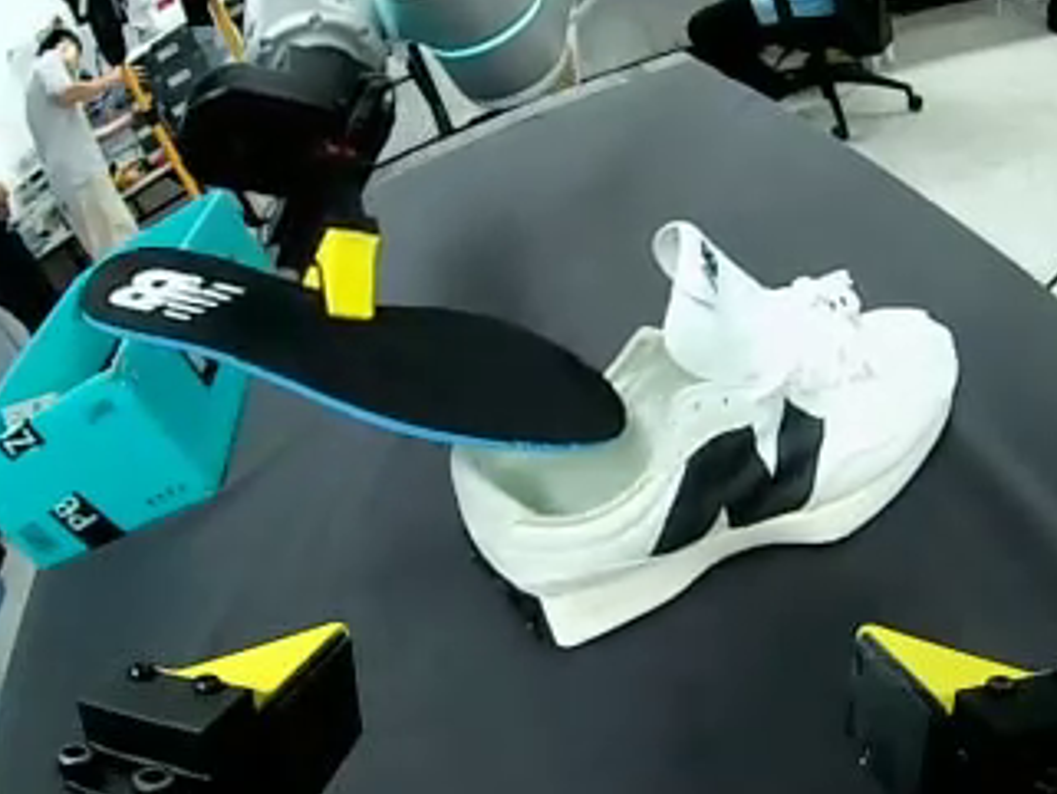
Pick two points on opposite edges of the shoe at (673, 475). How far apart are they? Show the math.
Real span ≈ 24.2 cm
Edge pixels: (540, 618), (851, 286)
Apparent span = √((851 − 540)² + (618 − 286)²) = 455 px
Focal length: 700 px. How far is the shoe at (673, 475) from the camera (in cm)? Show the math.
Depth = focal length × real span / apparent span = 700 × 24.2 / 455 = 37.2 cm
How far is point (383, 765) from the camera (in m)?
0.323
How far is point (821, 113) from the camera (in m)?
2.508
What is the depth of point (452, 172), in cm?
94.7
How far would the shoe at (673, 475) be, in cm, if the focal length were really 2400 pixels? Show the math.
Depth = focal length × real span / apparent span = 2400 × 24.2 / 455 = 127.6 cm
